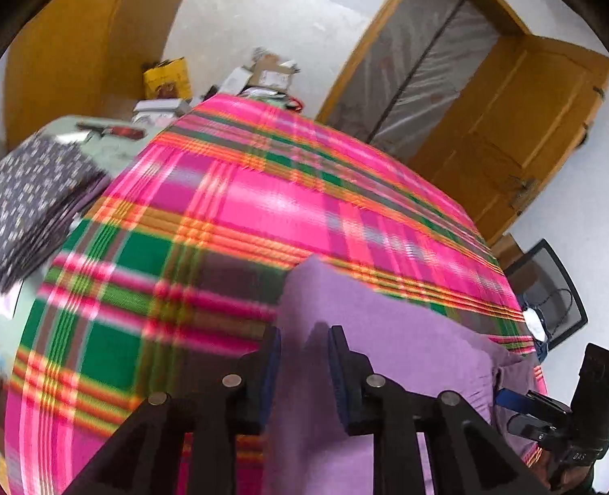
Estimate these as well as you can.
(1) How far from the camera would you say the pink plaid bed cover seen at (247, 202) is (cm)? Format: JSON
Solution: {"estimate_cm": 23.1}
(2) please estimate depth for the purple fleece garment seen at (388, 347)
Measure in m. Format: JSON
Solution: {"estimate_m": 0.144}
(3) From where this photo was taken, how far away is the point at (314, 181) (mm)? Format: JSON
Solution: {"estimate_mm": 311}
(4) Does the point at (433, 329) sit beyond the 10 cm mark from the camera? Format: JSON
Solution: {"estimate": true}
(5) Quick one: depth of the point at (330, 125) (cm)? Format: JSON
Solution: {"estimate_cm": 153.4}
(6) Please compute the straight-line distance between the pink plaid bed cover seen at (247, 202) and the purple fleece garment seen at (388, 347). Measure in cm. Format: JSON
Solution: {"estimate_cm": 17.6}
